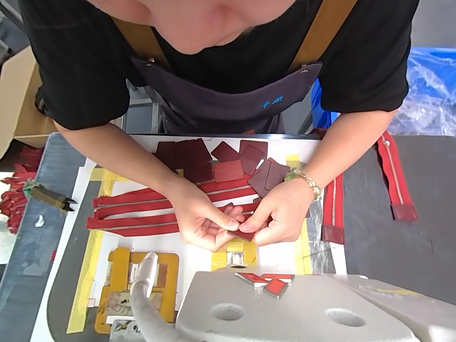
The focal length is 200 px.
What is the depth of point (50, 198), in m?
0.35
